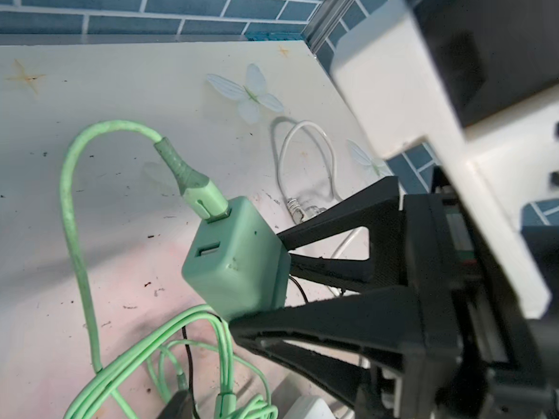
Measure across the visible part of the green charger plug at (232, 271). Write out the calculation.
Actual span ≈ 4.1 cm
Edges: (201, 295), (277, 237)
Apparent span = √((277 − 201)² + (295 − 237)²) = 96 px
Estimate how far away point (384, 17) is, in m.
0.07
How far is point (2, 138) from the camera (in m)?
0.25
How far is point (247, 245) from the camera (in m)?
0.13
